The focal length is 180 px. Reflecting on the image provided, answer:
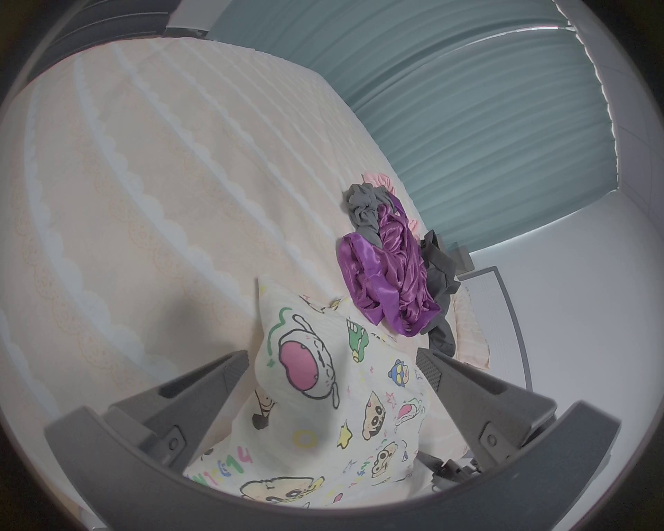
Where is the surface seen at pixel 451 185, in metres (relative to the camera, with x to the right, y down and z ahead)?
(1.008, -0.676, 1.259)

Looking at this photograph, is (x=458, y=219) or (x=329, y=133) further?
(x=458, y=219)

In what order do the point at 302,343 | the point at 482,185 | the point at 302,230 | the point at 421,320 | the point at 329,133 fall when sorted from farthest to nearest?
the point at 482,185 > the point at 329,133 > the point at 421,320 > the point at 302,230 > the point at 302,343

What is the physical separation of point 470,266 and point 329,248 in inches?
73.01

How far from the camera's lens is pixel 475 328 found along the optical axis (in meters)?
0.968

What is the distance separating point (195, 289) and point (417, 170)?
161.9 cm

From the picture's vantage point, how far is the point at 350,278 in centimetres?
25.0

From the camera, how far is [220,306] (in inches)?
4.70

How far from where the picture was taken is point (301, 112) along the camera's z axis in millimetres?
335

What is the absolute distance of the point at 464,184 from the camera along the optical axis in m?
1.207

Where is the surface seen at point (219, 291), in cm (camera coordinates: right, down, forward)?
(-8.5, 1.9, 12.3)

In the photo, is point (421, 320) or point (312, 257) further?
point (421, 320)

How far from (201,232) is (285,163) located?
0.164 m

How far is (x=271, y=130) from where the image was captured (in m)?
0.232

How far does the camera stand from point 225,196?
5.83 inches

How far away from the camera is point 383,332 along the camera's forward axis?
284 millimetres

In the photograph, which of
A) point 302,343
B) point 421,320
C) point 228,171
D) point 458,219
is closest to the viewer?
point 302,343

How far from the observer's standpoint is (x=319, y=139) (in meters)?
0.348

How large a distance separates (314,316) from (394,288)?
0.184 m

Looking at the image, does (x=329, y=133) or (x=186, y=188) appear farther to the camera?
(x=329, y=133)

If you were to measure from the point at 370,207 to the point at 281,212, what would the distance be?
0.518 ft

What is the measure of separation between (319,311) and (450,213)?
5.892ft

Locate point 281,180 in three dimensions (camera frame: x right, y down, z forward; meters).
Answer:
(-0.065, -0.110, 0.213)
